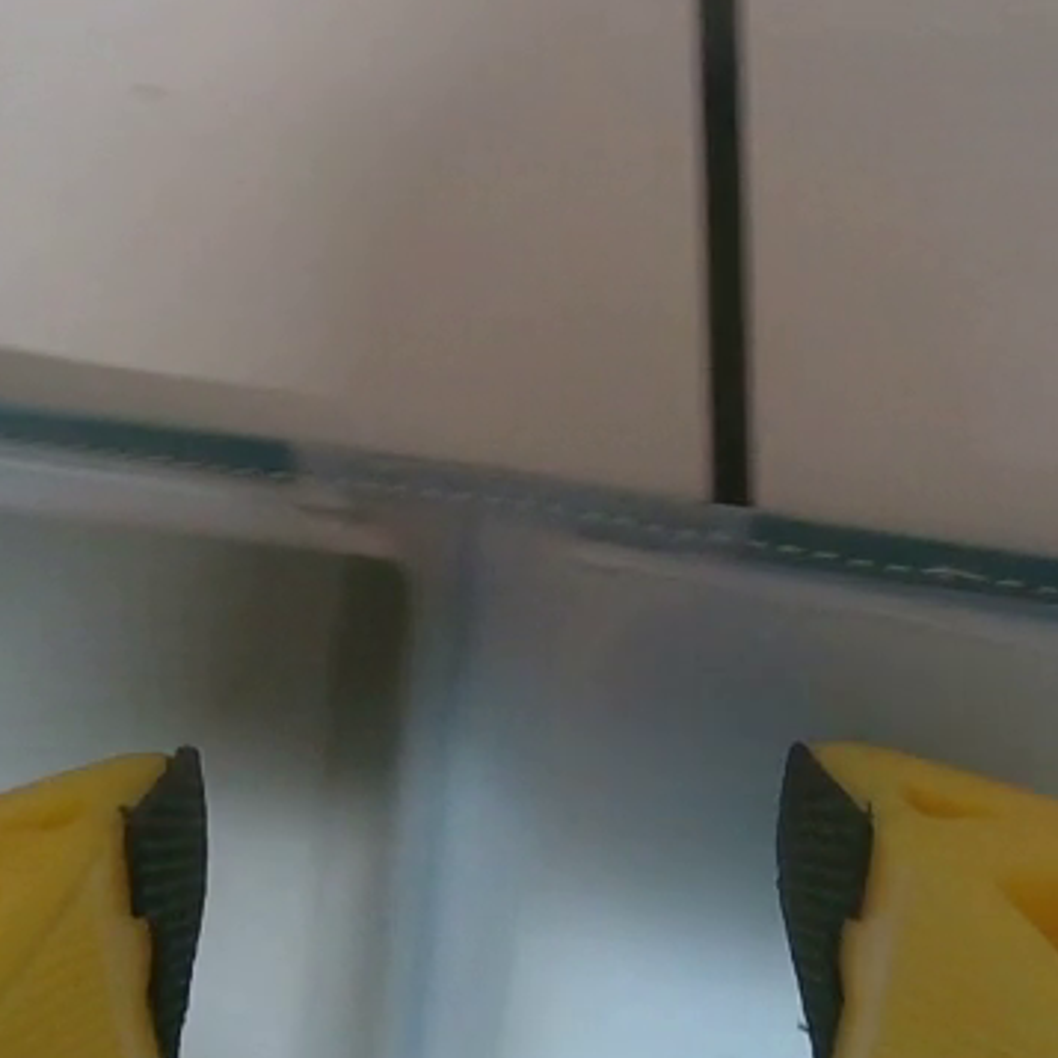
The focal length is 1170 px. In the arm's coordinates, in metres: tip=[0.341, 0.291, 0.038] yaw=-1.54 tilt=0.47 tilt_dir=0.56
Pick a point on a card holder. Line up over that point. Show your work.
Card holder: pixel (555, 635)
Spot straight below the gripper: (528, 747)
Offset right in the image ≈ 0.002 m
Offset up in the image ≈ 0.010 m
Image right, in the arm's axes = (cos(yaw), sin(yaw)) = (cos(-1.54), sin(-1.54)) = (0.031, -1.000)
Image up, in the arm's axes = (-sin(yaw), cos(yaw)) = (1.000, 0.031)
Move = offset right × image right + offset up × image up = 0.002 × (0.031, -1.000) + 0.010 × (1.000, 0.031) = (0.010, -0.002) m
New position = tip + move = (0.341, 0.291) + (0.010, -0.002) = (0.351, 0.289) m
Distance to move = √(0.010² + (-0.002)²) = 0.010 m
Lined up to begin with (within 0.02 m)? 0.010 < 0.02, so yes
